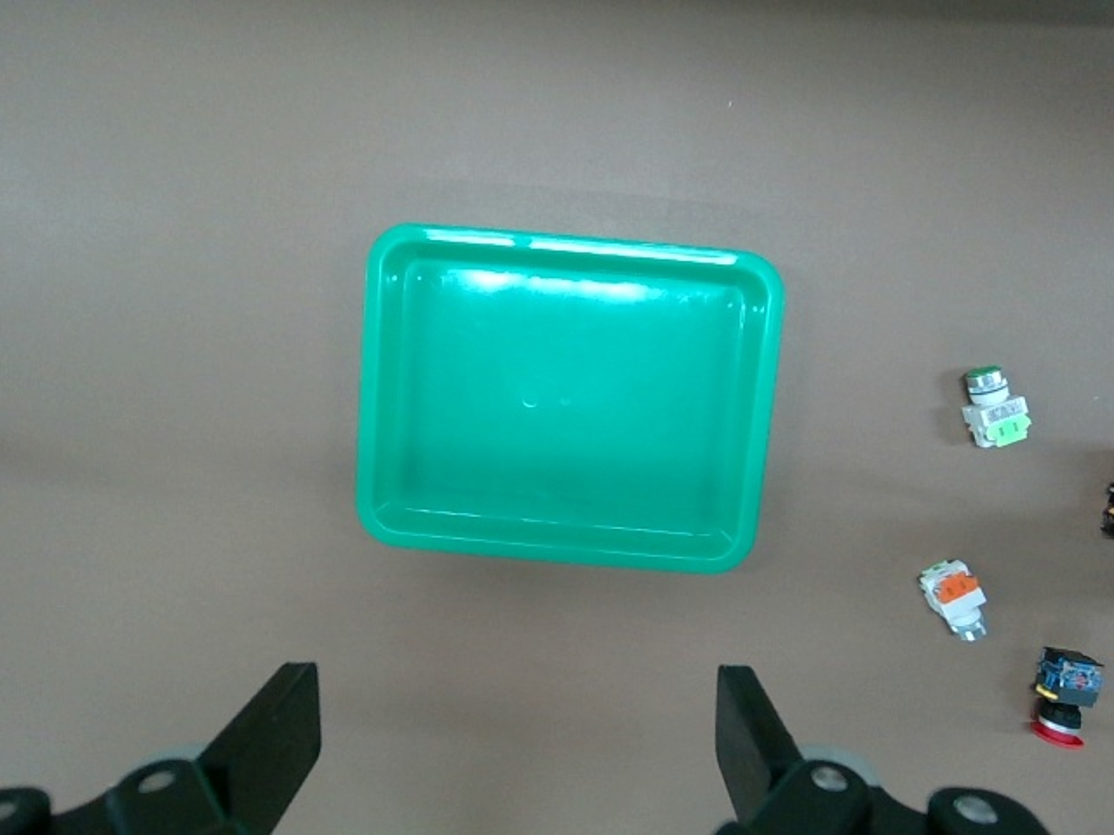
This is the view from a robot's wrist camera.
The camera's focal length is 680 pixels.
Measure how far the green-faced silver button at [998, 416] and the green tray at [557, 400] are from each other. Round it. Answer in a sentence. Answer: My estimate is 36 cm.
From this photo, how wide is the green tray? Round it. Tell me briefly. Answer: 33 cm or so.
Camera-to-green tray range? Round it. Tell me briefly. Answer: Looks like 57 cm.
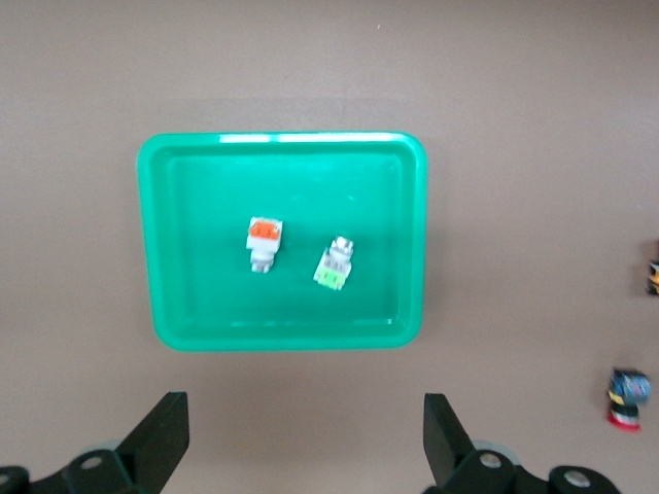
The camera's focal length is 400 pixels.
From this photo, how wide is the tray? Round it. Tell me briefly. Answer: 33 cm or so.
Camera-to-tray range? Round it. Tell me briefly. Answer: Looks like 48 cm.
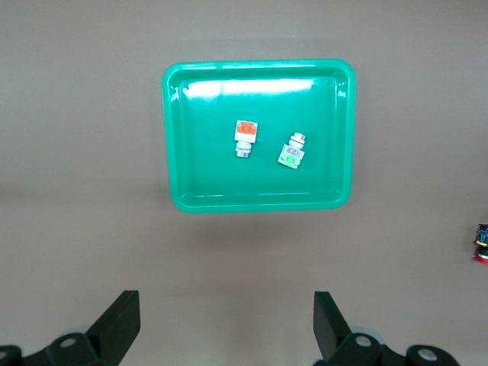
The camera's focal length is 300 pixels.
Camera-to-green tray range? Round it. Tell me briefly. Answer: Looks like 56 cm.
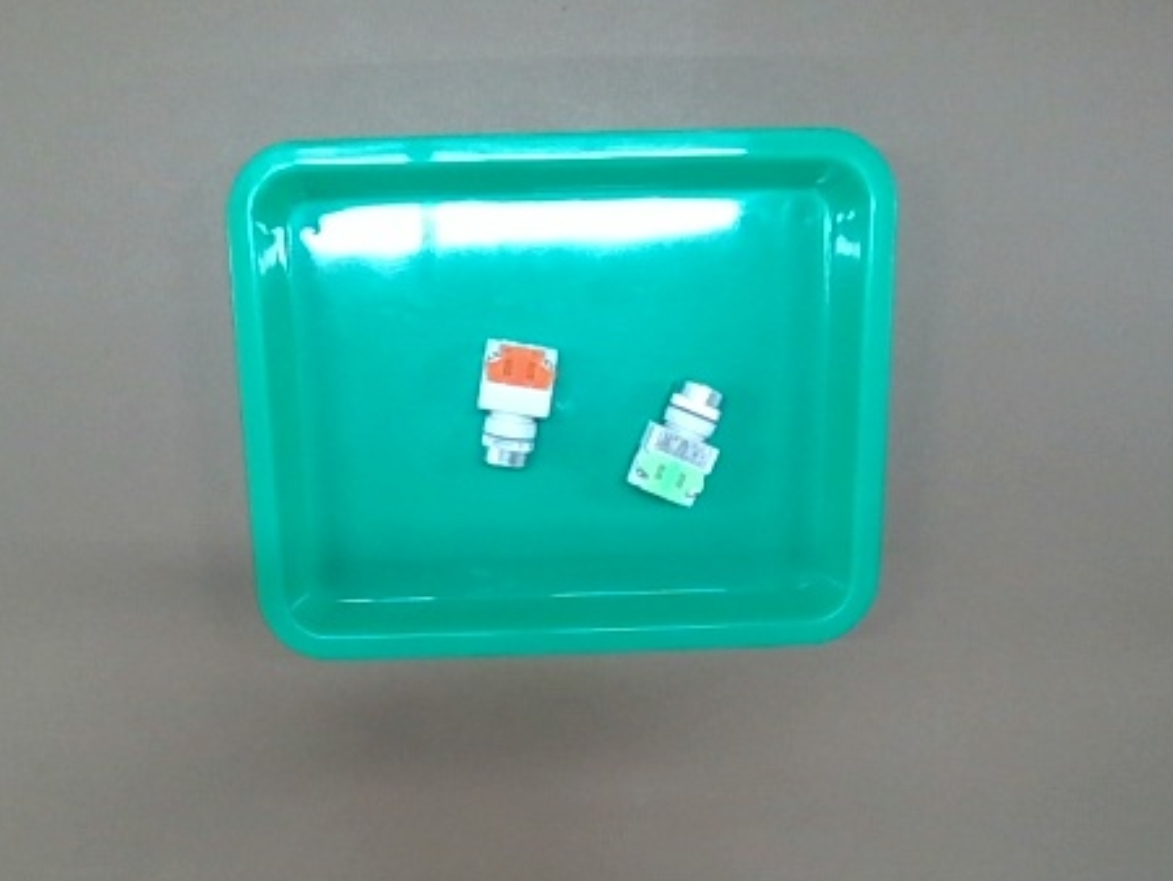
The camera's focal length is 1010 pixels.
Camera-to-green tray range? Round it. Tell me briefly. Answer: Looks like 54 cm.
